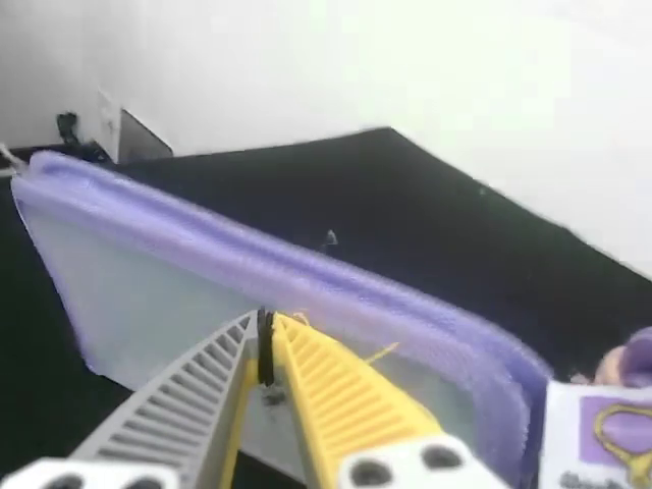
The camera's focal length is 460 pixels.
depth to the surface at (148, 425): 8.2 cm.
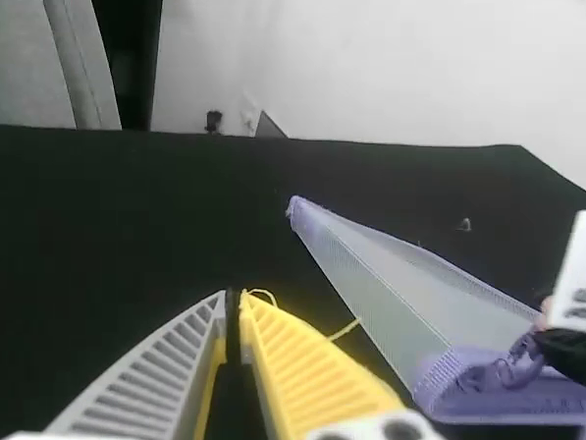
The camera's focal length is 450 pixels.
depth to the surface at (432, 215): 43.9 cm.
